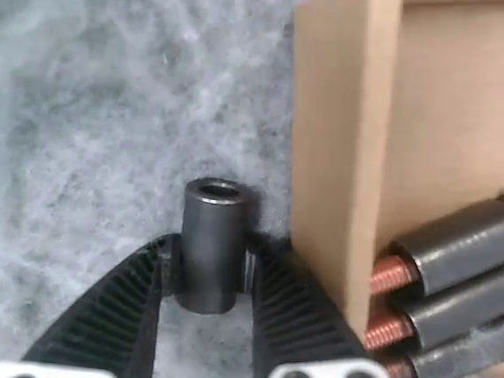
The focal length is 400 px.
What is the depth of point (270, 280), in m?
0.10
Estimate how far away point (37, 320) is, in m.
0.13
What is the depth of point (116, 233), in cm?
12.5
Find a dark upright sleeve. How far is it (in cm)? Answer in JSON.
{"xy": [214, 242], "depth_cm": 10.9}
